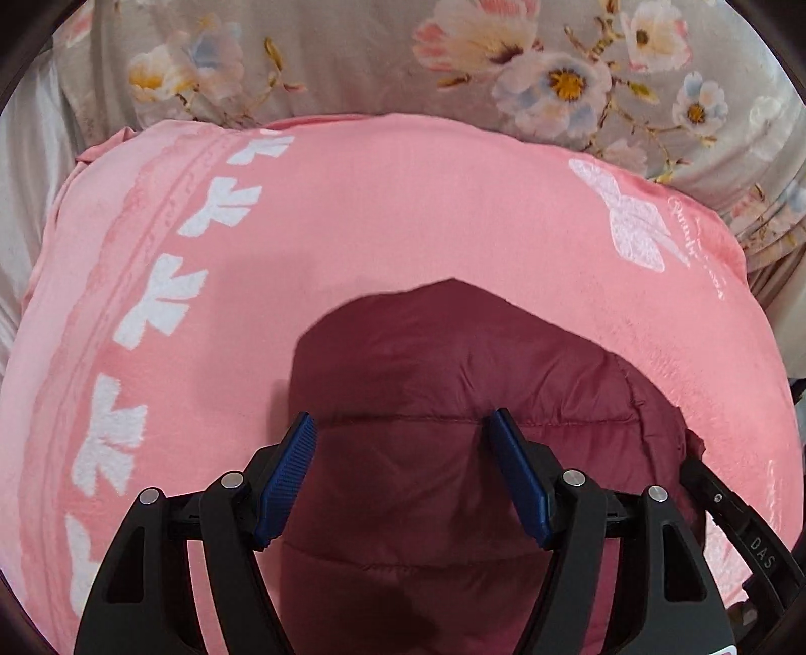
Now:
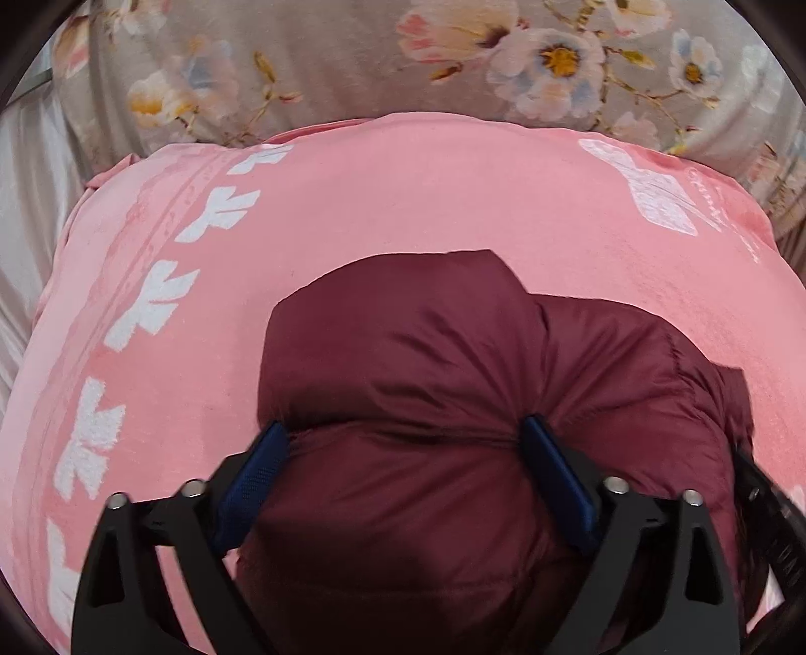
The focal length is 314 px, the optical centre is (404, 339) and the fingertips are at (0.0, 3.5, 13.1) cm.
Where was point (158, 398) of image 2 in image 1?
[181, 400]
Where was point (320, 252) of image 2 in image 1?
[322, 261]
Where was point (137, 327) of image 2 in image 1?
[148, 325]
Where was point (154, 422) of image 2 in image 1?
[180, 423]
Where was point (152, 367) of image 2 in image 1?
[171, 368]
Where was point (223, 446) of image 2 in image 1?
[252, 446]
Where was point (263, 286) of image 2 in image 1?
[272, 292]
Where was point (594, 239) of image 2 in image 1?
[565, 273]
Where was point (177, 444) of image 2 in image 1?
[206, 444]
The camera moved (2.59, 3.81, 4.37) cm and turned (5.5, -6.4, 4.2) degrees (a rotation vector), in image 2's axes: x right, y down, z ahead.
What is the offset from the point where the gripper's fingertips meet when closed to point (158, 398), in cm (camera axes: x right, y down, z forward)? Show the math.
Match in image 1: (181, 400)
Lens distortion: too large to triangulate
Depth ≈ 17.0 cm
Right of the camera ≈ -17.6 cm
Down from the camera ≈ 4.2 cm
From the fingertips = (right, down, depth) − fingertips = (-17.6, 4.2, 17.0) − (0.0, 3.5, 13.1) = (-17.6, 0.7, 3.9) cm
Would the fingertips close on that exact spot? no
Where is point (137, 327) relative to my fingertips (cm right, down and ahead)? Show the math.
Match in image 1: (148, 325)
Lens distortion: too large to triangulate
Depth ≈ 21.2 cm
Right of the camera ≈ -24.8 cm
Down from the camera ≈ -1.1 cm
From the fingertips = (right, down, depth) − fingertips = (-24.8, -1.1, 21.2) − (0.0, 3.5, 13.1) = (-24.8, -4.6, 8.1) cm
Would the fingertips close on that exact spot? no
